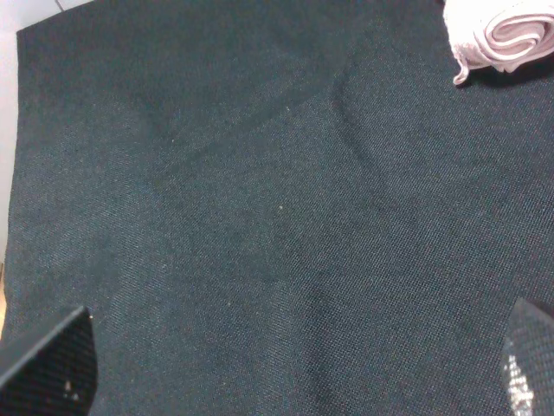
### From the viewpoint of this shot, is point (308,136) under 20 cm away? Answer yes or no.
no

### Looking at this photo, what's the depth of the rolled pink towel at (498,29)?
approx. 41.2 cm

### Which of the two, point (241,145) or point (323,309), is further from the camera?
point (241,145)

